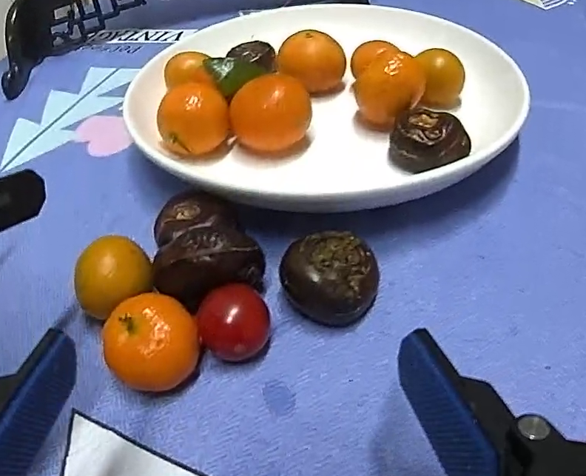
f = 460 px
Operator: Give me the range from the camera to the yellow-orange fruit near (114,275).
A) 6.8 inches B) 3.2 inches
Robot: A
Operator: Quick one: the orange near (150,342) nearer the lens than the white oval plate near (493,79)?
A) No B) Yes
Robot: B
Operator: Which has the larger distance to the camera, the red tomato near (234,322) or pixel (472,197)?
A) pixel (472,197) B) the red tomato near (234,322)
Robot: A
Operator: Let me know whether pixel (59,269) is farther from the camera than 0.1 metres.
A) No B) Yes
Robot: B
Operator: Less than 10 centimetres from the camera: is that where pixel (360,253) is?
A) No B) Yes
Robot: A
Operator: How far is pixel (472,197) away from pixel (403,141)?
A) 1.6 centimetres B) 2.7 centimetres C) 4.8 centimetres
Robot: C
